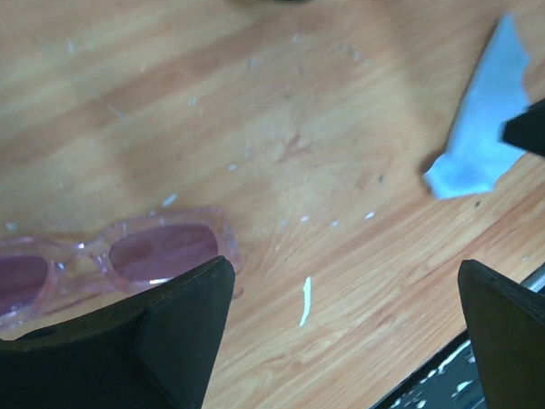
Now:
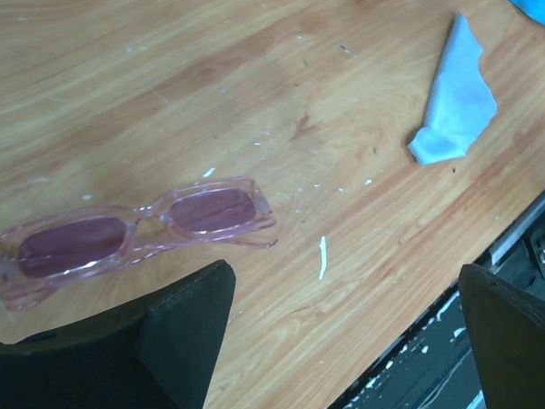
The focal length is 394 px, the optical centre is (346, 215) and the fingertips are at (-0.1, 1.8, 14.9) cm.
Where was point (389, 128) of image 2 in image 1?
[402, 152]
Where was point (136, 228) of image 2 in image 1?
[65, 270]
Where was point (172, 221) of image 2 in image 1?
[109, 264]
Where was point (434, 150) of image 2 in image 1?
[454, 182]
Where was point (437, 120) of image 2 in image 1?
[462, 145]
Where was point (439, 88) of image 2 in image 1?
[469, 106]
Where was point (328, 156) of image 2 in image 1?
[321, 184]
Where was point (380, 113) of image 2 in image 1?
[391, 134]
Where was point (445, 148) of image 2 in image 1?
[468, 180]
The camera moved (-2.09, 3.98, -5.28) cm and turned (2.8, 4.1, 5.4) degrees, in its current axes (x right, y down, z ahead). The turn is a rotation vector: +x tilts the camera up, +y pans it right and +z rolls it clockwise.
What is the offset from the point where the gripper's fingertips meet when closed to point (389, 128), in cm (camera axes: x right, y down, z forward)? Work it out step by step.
In image 1: (402, 152)
Lens distortion: small
Without the rotation = (402, 152) rotated by (-2.8, -4.1, -5.4) degrees = (368, 168)
Disparity in y = 168 - 128 = 40 px
Pixels from centre = 168 - 215 = -47 px
Depth = (focal length * move down - pixels from centre * move ahead) / disparity = (394 * 3.98 - (-47) * (-5.28)) / 40 = (1568.12 - 248.16) / 40 = 1319.96 / 40 = 33.0 cm
Right of the camera = (x - centre x) * depth / focal length = (389 - 346) * 33.0 / 394 = 3.6 cm
Down from the camera = (y - centre y) * depth / focal length = (128 - 215) * 33.0 / 394 = -7.3 cm
Offset = (right, down, depth) - fingertips = (3.6, -7.3, 33.0) - (-0.1, 1.8, 14.9) = (3.7, -9.1, 18.1) cm
Would closing now pinch that exact spot? no
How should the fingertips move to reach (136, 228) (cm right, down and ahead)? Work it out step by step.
In image 1: (65, 270)
Lens distortion: small
Without the rotation = (65, 270) rotated by (-2.8, -4.1, -5.4) degrees = (25, 323)
Disparity in x = 25 - 136 = -111 px
Pixels from centre = 25 - 346 = -321 px
Depth = (focal length * move right - pixels from centre * move ahead) / disparity = (394 * (-2.09) - (-321) * (-5.28)) / (-111) = (-823.46 - 1694.88) / (-111) = -2518.34 / (-111) = 22.7 cm
Right of the camera ~ -12.3 cm
Down from the camera ~ 0.7 cm
Offset = (right, down, depth) - fingertips = (-12.3, 0.7, 22.7) - (-0.1, 1.8, 14.9) = (-12.2, -1.1, 7.8) cm
Would closing now pinch that exact spot? no
